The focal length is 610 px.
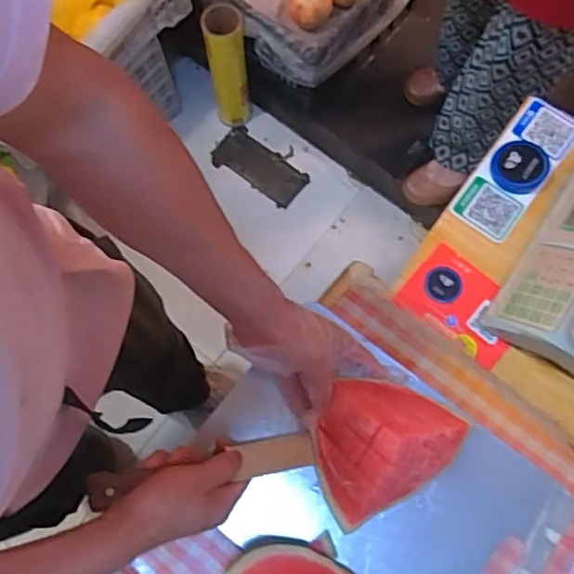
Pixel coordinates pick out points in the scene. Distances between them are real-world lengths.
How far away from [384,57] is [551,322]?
3.564ft

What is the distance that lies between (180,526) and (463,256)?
534mm

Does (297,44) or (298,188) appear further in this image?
(298,188)

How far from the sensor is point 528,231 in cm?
84.2

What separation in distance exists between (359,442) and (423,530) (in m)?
0.132

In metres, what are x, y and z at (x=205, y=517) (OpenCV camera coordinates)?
(-0.067, 0.191, 0.508)

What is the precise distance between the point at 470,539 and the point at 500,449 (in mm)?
91

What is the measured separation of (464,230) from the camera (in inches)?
33.56

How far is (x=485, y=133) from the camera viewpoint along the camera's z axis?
125.0 centimetres

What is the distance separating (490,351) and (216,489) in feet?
1.461

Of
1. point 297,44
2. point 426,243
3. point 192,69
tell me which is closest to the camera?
point 426,243

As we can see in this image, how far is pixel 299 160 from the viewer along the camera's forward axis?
1611mm

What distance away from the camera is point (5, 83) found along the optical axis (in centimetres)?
31.3

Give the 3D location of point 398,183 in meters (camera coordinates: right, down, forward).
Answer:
(0.271, -0.251, 1.489)

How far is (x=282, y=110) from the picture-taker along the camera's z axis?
1613mm

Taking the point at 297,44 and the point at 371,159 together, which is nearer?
the point at 297,44

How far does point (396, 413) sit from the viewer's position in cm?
55.0

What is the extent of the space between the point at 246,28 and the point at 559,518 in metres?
1.126

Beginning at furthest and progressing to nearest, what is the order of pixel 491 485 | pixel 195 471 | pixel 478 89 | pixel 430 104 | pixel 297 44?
pixel 430 104 > pixel 297 44 > pixel 478 89 > pixel 491 485 > pixel 195 471

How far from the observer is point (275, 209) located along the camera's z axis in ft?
5.211

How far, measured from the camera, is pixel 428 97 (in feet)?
4.946

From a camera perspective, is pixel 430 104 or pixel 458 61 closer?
pixel 458 61

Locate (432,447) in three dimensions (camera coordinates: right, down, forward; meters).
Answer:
(0.129, 0.142, 0.545)
